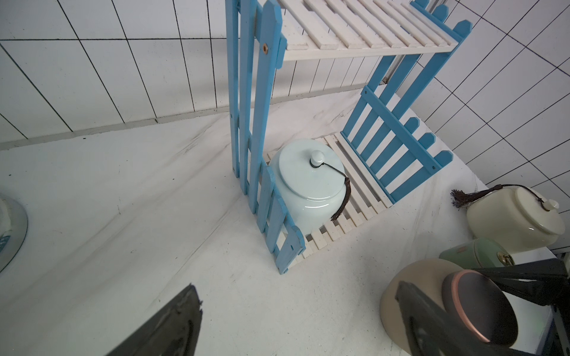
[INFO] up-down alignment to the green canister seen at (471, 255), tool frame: down: 184 mm
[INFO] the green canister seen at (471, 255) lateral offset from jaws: right: 313 mm
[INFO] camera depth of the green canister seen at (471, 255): 351 mm
